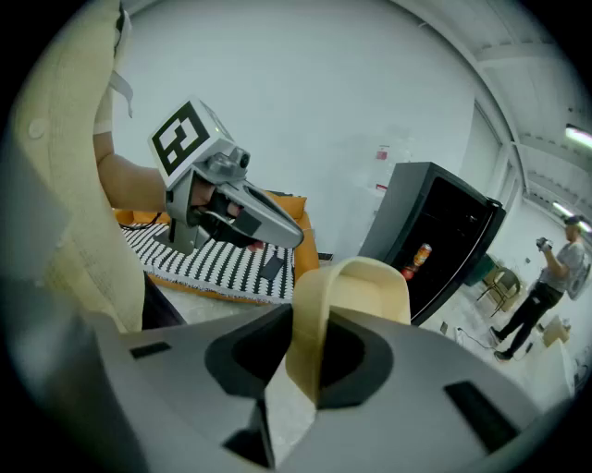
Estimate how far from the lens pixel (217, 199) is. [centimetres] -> 12.6 centimetres
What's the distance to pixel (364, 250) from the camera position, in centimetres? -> 78.2 centimetres
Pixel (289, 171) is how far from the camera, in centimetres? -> 97.6 centimetres
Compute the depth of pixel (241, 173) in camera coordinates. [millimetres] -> 162 millimetres
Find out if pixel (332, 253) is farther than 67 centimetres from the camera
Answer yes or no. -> yes
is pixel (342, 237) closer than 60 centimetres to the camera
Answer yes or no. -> no
